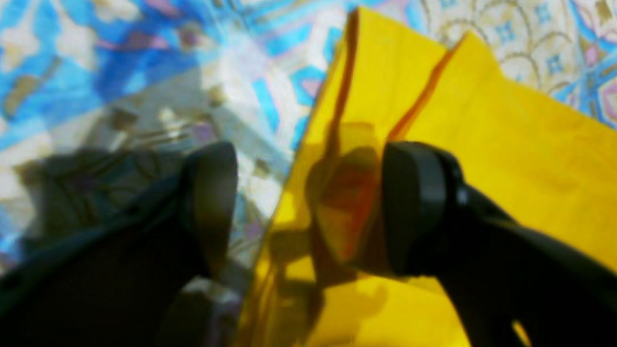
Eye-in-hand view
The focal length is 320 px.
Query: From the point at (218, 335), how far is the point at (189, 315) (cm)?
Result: Approximately 1.6 centimetres
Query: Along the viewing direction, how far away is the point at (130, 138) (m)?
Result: Approximately 0.120 metres
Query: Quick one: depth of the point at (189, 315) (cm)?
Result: Approximately 13.1 centimetres
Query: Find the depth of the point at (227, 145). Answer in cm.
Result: Approximately 10.2 centimetres
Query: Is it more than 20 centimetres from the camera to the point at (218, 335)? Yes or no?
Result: No
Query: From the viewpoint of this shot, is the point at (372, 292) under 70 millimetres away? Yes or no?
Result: No
